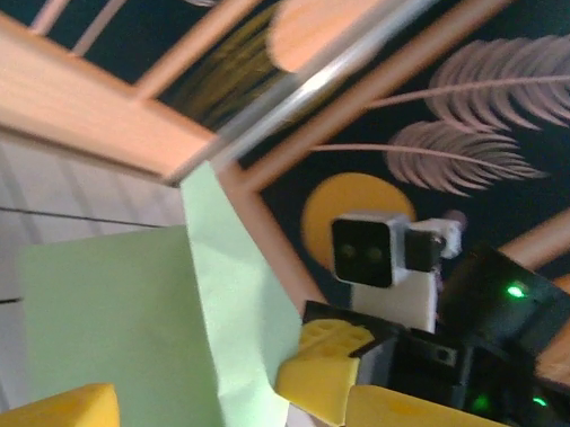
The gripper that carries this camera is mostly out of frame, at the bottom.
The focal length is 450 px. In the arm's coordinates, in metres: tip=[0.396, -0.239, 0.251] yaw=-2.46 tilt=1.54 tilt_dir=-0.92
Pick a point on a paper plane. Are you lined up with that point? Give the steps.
Paper plane: pixel (137, 345)
Where the gripper would land if lowered straight down: below the image
Error right in the image ≈ 0.023 m
Error up in the image ≈ 0.096 m
Image right, in the arm's axes = (cos(yaw), sin(yaw)) = (cos(-2.46), sin(-2.46)) = (-0.777, -0.630)
Image up, in the arm's axes = (-sin(yaw), cos(yaw)) = (0.630, -0.777)
Move = error right × image right + error up × image up = 0.023 × (-0.777, -0.630) + 0.096 × (0.630, -0.777) = (0.043, -0.089) m
New position = tip + move = (0.396, -0.239) + (0.043, -0.089) = (0.439, -0.328) m
Distance to move = √(0.043² + (-0.089)²) = 0.099 m
Lined up (within 0.02 m)? 0.099 ≥ 0.02, so no
